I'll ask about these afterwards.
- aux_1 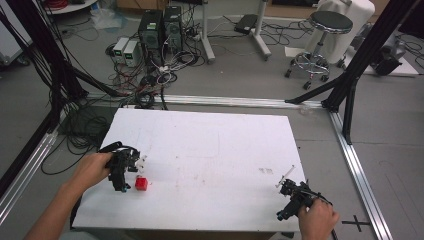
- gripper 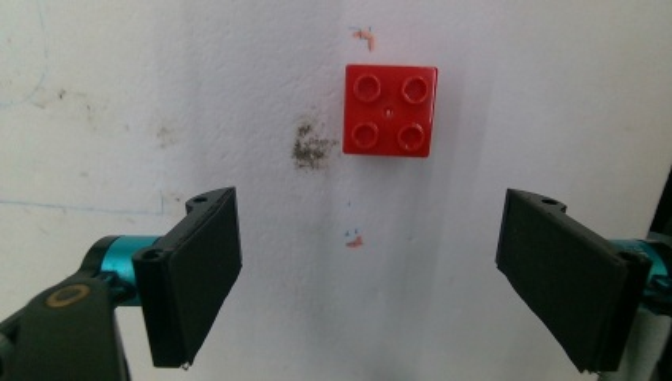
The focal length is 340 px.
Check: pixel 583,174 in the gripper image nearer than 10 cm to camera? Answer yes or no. No
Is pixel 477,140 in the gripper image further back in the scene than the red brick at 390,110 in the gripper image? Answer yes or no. Yes
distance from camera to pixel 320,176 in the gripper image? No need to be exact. About 17 cm
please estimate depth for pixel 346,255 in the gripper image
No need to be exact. About 18 cm
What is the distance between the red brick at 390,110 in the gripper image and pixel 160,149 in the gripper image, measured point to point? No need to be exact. About 12 cm
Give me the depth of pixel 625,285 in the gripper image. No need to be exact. About 6 cm
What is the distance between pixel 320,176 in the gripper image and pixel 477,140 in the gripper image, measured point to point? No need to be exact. About 8 cm
